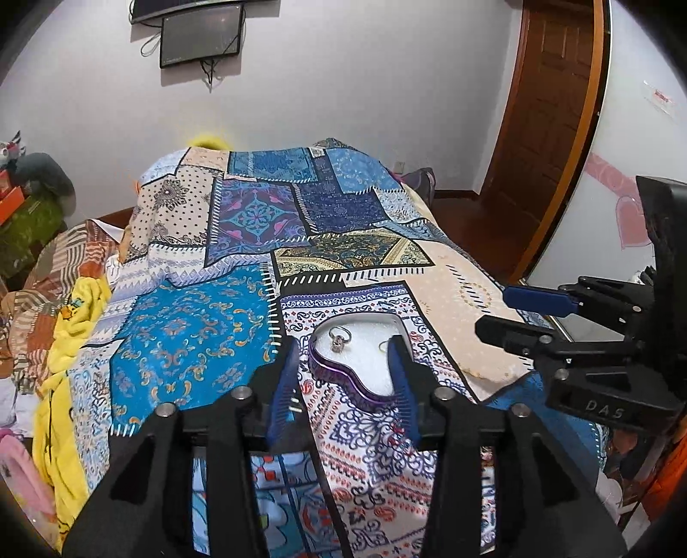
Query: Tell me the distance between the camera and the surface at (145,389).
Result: 7.6 inches
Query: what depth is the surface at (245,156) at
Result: 27.6 inches
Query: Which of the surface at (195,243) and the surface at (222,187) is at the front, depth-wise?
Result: the surface at (195,243)
